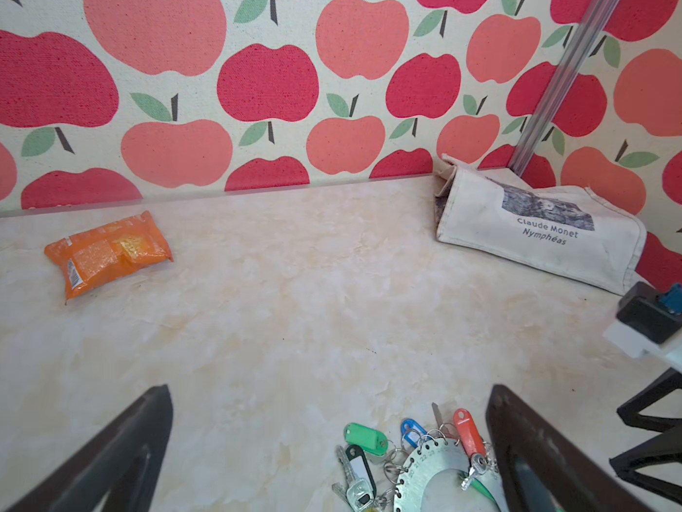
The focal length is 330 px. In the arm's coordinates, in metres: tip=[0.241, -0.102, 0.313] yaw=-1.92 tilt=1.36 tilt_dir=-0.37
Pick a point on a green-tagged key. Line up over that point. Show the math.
Green-tagged key: pixel (366, 437)
Where the gripper would land: below the picture
Error right in the picture ~ 0.081 m
Error up in the picture ~ 0.097 m
Picture right, in the arm's axes = (cos(yaw), sin(yaw)) = (cos(-1.92), sin(-1.92)) = (-0.342, -0.940)
Picture up, in the arm's axes = (-sin(yaw), cos(yaw)) = (0.940, -0.342)
Move = error right * picture right + error up * picture up = 0.081 * (-0.342, -0.940) + 0.097 * (0.940, -0.342) = (0.063, -0.109) m
Goal = tip + move = (0.241, -0.102) + (0.063, -0.109) = (0.304, -0.211) m
Distance to move = sqrt(0.063**2 + (-0.109)**2) = 0.126 m
Already lined up (within 0.02 m)? 0.126 >= 0.02, so no
